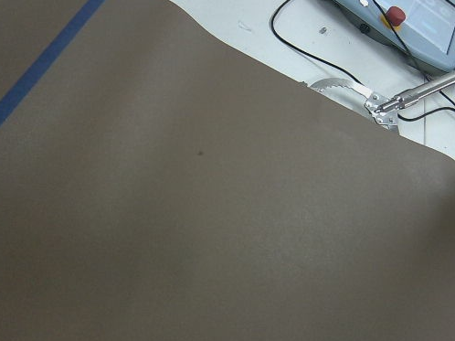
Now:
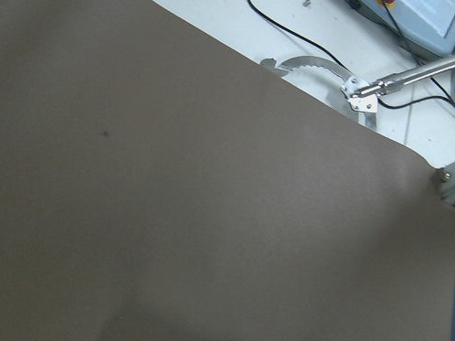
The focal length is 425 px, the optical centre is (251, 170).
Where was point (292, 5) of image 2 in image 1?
[311, 32]
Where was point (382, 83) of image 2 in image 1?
[399, 98]
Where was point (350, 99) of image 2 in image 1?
[374, 114]
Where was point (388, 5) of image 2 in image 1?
[396, 28]
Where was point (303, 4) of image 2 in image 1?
[320, 31]
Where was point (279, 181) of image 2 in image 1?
[342, 187]
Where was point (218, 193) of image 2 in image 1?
[296, 200]
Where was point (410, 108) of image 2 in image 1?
[424, 119]
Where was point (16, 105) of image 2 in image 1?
[128, 134]
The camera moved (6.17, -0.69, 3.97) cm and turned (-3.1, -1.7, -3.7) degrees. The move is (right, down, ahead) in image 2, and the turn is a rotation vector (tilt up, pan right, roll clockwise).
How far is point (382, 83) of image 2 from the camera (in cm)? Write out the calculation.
Same point in image 1: (399, 98)
Lens distortion: small
With the camera's turn undone = (399, 98) rotated by (3.1, 1.7, 3.7) degrees = (420, 84)
Disparity in x = 420 − 382 = 38 px
Pixels from centre = 420 − 251 = 169 px
Depth = (focal length × move right − pixels from centre × move ahead) / disparity = (425 × 6.17 − 169 × 3.97) / 38 = (2622.25 − 670.93) / 38 = 1951.32 / 38 = 51.4 cm
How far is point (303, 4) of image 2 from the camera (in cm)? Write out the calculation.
Same point in image 1: (320, 31)
Lens distortion: small
With the camera's turn undone = (320, 31) rotated by (3.1, 1.7, 3.7) degrees = (344, 10)
Disparity in x = 344 − 303 = 41 px
Pixels from centre = 344 − 251 = 93 px
Depth = (focal length × move right − pixels from centre × move ahead) / disparity = (425 × 6.17 − 93 × 3.97) / 41 = (2622.25 − 369.21) / 41 = 2253.04 / 41 = 55.0 cm
